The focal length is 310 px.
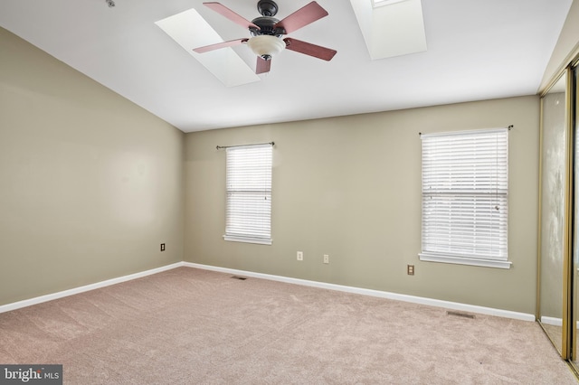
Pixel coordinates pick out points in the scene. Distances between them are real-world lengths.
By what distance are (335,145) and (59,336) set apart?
3529 mm

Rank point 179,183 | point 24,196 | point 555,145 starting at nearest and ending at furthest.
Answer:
point 555,145 → point 24,196 → point 179,183

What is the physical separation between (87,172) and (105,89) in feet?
3.70

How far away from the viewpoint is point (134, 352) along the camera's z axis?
2424 millimetres

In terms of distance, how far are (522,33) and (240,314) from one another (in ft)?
11.5

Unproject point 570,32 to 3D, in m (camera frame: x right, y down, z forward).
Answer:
(1.96, -1.12, 2.17)

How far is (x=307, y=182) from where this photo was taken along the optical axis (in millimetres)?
4348

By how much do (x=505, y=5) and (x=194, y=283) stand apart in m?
4.40

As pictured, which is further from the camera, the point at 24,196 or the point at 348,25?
the point at 24,196

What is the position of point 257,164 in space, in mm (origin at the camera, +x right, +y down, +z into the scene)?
(-494, -438, 4770)

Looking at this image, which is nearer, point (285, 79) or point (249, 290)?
point (285, 79)

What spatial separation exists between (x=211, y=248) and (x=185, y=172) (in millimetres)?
1433

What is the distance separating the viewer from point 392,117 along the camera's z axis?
3.82 meters

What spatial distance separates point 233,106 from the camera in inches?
165

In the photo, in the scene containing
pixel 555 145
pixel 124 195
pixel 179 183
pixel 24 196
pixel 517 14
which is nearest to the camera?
pixel 517 14

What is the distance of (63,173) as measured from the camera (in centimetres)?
372

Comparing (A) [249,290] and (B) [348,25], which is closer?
(B) [348,25]

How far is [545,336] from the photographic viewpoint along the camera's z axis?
279 centimetres

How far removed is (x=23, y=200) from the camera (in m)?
3.38

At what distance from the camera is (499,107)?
3305 millimetres

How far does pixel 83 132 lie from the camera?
154 inches

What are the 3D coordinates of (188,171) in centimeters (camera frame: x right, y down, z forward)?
(-176, -37, 541)

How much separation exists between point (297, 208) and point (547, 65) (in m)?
3.05
